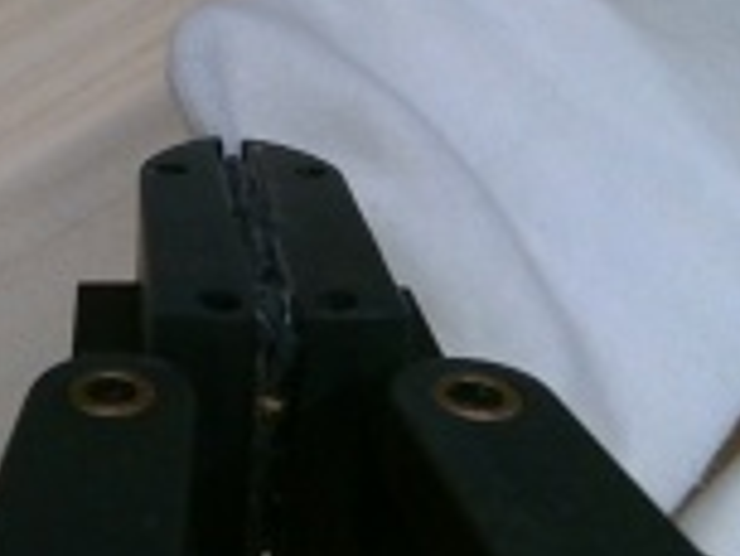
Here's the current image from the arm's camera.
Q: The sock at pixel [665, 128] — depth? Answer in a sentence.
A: Relative to the camera, the sock at pixel [665, 128] sits at a depth of 18.2 centimetres.
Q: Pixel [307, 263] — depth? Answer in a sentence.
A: Relative to the camera, pixel [307, 263] sits at a depth of 8.6 centimetres.
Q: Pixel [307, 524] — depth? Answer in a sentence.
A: Relative to the camera, pixel [307, 524] sits at a depth of 8.2 centimetres.
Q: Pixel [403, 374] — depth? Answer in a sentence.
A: Relative to the camera, pixel [403, 374] sits at a depth of 7.7 centimetres.
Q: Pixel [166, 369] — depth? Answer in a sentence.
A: Relative to the camera, pixel [166, 369] sits at a depth of 7.4 centimetres.
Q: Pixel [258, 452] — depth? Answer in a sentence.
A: Relative to the camera, pixel [258, 452] sits at a depth of 8.2 centimetres.
